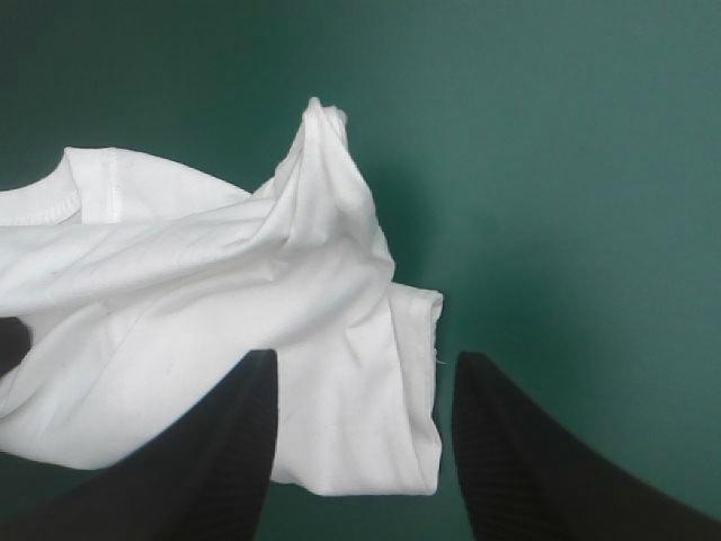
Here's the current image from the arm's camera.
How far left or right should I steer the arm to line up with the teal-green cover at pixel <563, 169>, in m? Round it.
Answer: 0.09 right
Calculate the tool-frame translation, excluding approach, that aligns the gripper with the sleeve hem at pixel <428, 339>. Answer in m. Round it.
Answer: 0.03 right, then 0.05 down
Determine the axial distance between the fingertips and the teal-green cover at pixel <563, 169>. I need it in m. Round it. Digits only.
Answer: 0.13
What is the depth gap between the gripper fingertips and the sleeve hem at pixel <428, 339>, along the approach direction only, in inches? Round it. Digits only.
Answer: 4
